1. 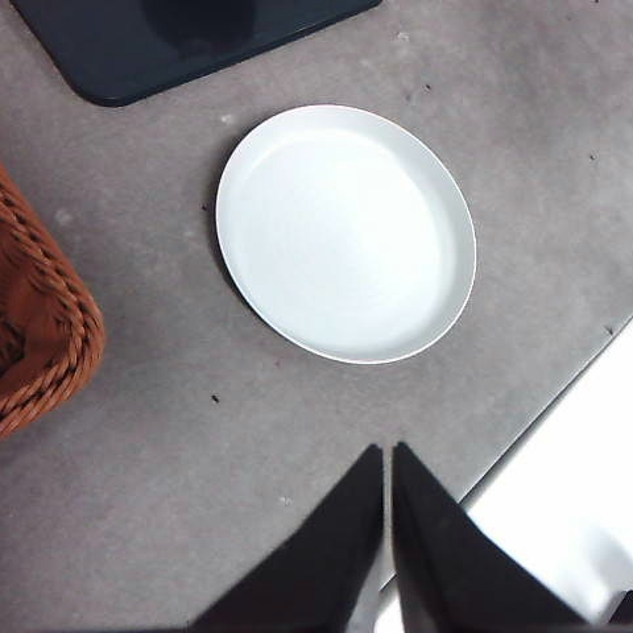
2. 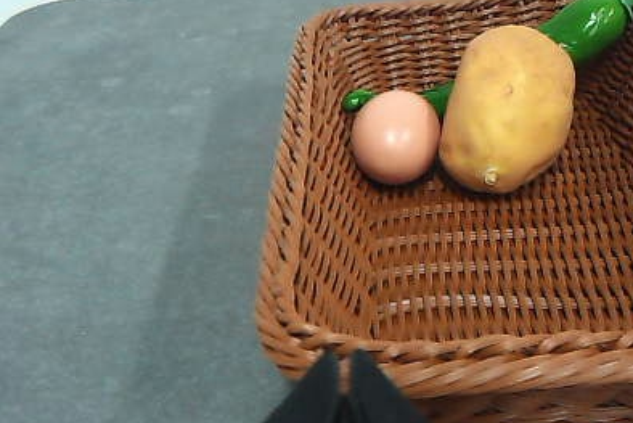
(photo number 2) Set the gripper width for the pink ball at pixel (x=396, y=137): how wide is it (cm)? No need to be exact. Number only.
4

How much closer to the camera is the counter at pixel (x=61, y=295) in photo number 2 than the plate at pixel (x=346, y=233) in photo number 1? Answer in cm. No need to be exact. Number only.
9

